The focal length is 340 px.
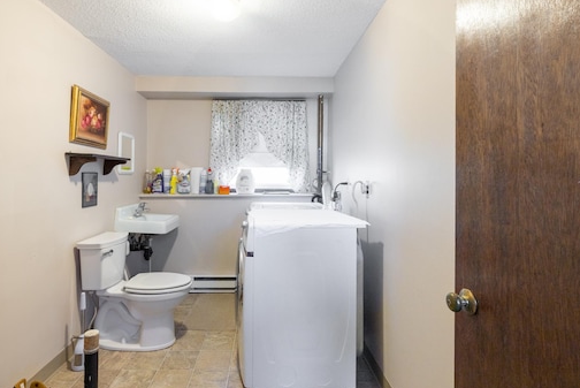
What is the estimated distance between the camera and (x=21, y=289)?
1.95 meters

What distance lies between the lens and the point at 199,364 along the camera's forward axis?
2.35 m

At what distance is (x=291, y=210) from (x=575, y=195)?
2253 millimetres

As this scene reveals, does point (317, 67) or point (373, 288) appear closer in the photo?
point (373, 288)

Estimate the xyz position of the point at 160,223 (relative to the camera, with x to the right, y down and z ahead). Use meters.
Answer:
(-1.16, 0.27, 3.14)

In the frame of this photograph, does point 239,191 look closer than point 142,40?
No

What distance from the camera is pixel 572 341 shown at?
0.53m

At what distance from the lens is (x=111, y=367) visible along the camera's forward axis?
233 cm

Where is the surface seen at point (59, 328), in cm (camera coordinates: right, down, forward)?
(-150, 88, 231)

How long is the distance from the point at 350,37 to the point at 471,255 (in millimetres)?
2152

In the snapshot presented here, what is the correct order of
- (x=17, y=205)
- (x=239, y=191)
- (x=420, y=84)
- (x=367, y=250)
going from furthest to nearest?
(x=239, y=191) → (x=367, y=250) → (x=17, y=205) → (x=420, y=84)

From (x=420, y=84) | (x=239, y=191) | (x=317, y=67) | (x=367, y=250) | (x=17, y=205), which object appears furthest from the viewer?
(x=239, y=191)

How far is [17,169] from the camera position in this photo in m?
1.90

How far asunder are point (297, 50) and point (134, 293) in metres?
2.23

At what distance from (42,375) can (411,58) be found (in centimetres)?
277

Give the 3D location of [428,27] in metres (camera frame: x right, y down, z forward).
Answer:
(0.61, -0.73, 1.45)

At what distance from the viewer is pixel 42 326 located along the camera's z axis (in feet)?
7.01

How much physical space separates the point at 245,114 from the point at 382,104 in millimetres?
2171

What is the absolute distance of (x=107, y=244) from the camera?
2529 millimetres

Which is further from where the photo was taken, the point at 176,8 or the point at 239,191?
the point at 239,191

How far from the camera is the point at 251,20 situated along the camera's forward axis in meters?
2.24

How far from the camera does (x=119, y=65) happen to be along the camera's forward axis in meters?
3.16

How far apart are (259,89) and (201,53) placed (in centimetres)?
81
